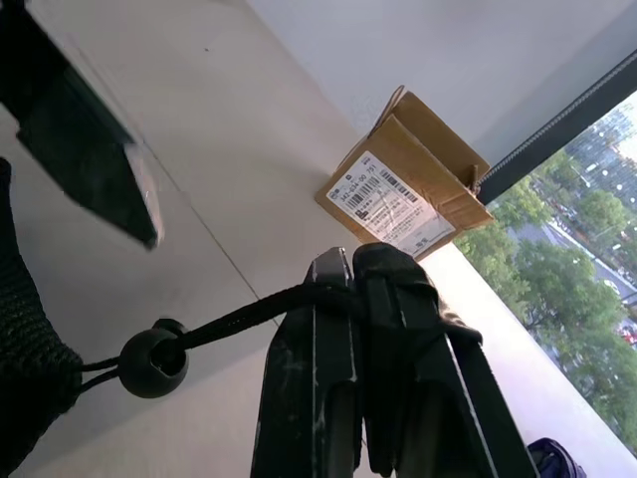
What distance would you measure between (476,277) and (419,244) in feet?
0.762

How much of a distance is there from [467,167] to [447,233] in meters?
0.078

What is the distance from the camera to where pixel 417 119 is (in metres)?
0.391

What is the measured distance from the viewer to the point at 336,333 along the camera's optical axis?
0.061 m

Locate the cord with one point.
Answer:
[253, 314]

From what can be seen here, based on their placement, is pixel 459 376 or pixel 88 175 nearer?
pixel 459 376

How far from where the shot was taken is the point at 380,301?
6.9 centimetres

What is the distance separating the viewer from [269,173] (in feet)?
1.286

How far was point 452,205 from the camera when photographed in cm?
35.0

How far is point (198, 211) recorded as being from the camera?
0.943ft

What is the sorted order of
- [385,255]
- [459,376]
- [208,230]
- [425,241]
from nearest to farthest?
[459,376], [385,255], [208,230], [425,241]

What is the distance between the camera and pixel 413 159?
341 millimetres

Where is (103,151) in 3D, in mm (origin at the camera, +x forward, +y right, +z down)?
(108, -59, -24)

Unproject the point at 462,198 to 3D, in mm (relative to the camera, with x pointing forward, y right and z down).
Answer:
(342, 129, -35)

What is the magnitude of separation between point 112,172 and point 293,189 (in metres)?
0.295

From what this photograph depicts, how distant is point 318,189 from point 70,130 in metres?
0.329

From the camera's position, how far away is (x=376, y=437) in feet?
0.217

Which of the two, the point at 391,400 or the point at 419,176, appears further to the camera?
the point at 419,176
